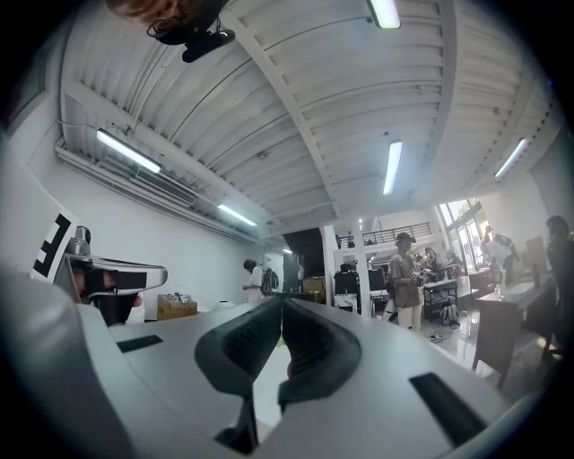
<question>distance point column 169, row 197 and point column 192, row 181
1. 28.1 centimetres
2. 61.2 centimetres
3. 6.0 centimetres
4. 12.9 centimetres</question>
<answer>2. 61.2 centimetres</answer>
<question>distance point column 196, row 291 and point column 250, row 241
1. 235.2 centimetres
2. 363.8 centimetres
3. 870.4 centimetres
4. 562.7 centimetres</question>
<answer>1. 235.2 centimetres</answer>
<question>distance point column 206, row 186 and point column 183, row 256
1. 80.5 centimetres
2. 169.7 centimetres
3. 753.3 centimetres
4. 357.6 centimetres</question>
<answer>2. 169.7 centimetres</answer>
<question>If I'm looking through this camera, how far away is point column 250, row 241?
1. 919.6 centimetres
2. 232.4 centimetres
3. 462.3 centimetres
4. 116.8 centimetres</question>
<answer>3. 462.3 centimetres</answer>
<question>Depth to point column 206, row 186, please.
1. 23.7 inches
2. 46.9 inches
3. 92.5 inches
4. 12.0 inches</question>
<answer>3. 92.5 inches</answer>
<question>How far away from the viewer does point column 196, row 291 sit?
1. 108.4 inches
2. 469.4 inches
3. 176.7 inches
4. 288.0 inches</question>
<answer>1. 108.4 inches</answer>
